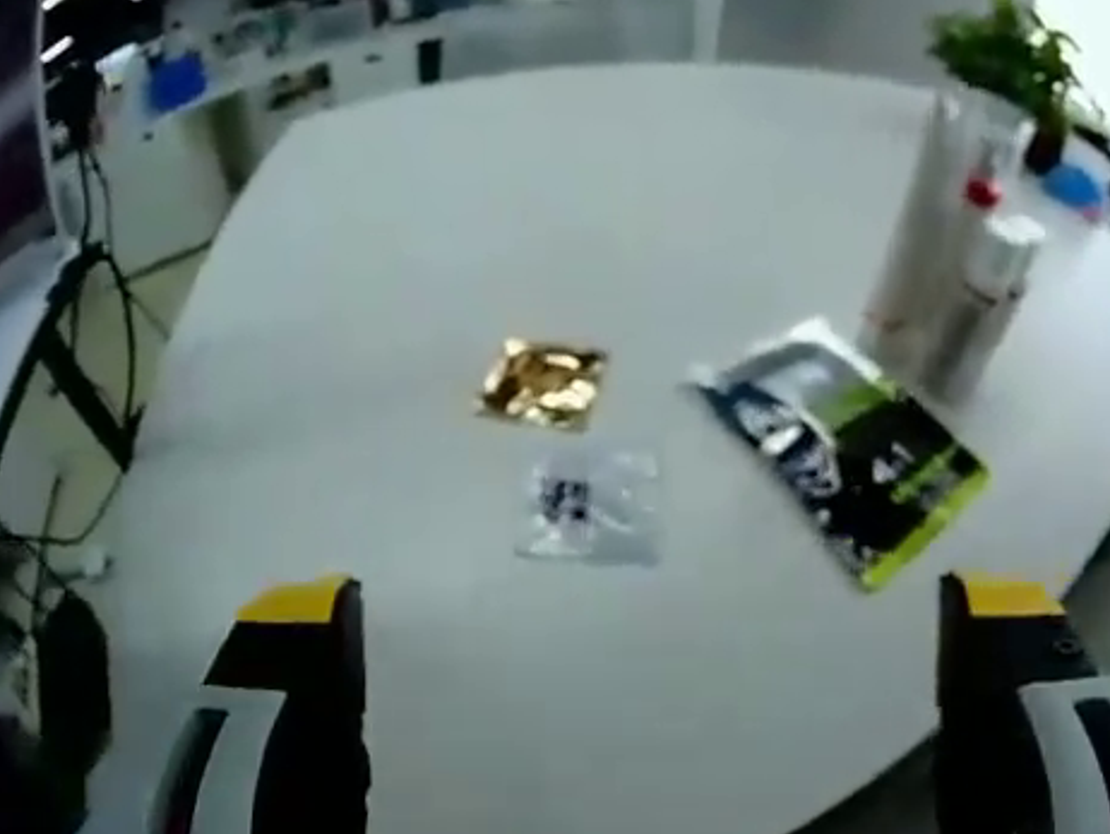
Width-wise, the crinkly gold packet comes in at 6.7 cm.
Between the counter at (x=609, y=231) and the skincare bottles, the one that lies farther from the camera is the counter.
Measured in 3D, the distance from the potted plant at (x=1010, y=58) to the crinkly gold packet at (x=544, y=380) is 105.0 cm.
